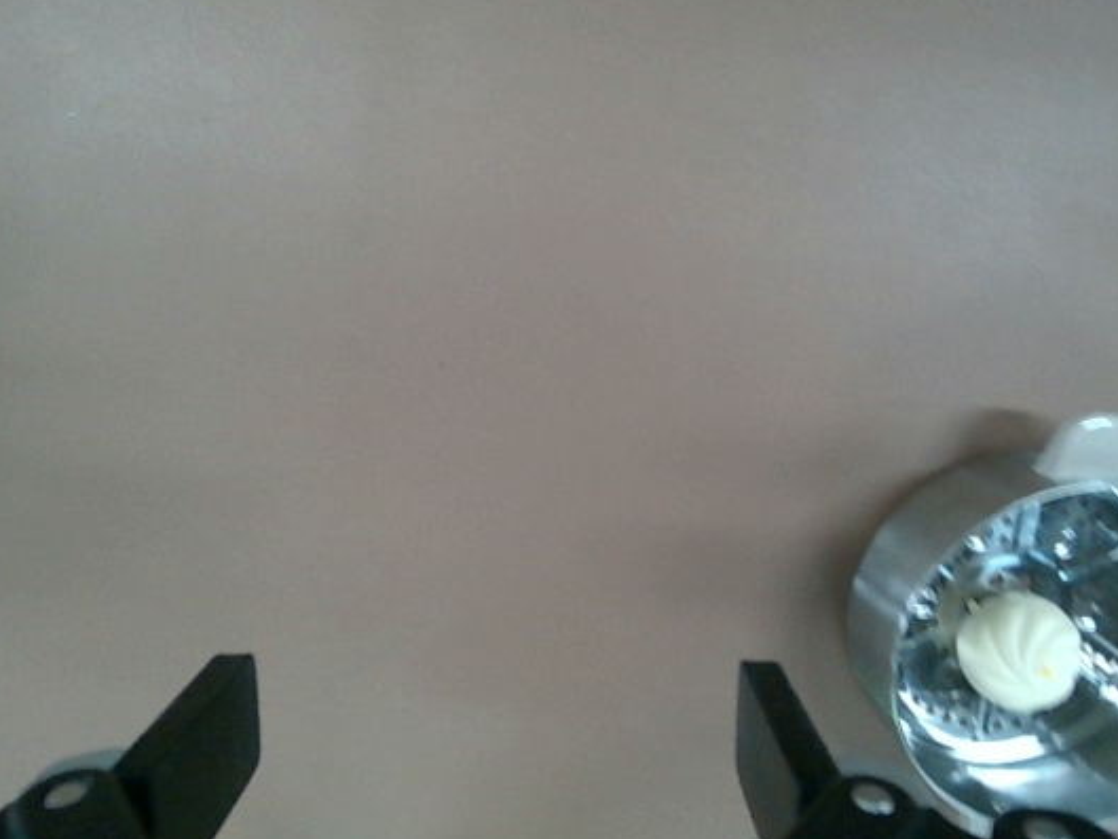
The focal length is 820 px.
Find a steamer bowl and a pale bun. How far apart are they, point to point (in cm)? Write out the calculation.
Steamer bowl: pixel (892, 603), depth ~ 51.0 cm
Pale bun: pixel (1021, 645), depth ~ 53.6 cm
Gap across the image ~ 10.3 cm
Depth gap = 53.6 - 51.0 = 2.6 cm
Total distance = sqrt(gap across the image**2 + depth gap**2) = sqrt(10.3**2 + 2.6**2) = 10.6 cm
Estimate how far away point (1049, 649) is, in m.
0.535
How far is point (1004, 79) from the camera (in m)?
0.509
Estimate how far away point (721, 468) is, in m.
0.552
